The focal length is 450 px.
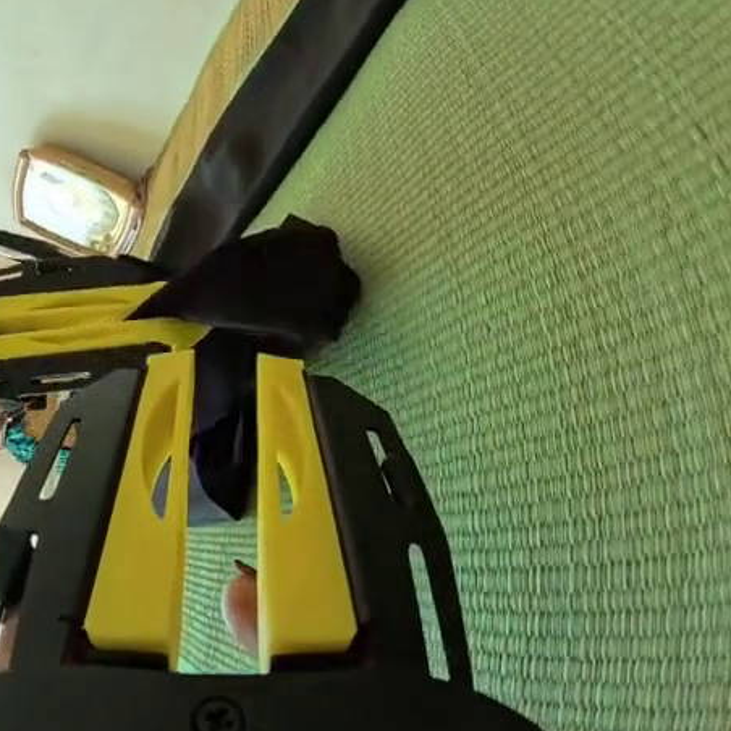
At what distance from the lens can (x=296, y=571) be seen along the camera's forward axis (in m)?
0.068

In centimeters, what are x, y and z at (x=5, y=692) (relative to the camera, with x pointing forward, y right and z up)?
(3.4, -4.0, -4.1)

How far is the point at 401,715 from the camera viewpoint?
0.156 ft

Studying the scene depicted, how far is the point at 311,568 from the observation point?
0.070 metres

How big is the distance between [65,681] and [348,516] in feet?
0.174

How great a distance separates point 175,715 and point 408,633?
0.121 feet

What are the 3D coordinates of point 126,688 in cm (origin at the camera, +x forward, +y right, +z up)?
(4.0, -2.5, -3.9)

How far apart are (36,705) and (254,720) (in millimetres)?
27

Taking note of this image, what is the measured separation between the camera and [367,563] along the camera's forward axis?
73 millimetres

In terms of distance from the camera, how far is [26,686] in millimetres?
35

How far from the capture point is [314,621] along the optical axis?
62mm

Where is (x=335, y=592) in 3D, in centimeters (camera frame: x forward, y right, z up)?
(6.7, -0.3, -3.6)

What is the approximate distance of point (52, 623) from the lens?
4.8 cm

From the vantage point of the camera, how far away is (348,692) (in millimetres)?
49

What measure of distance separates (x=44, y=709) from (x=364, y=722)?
0.039 metres

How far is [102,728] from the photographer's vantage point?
1.40 inches
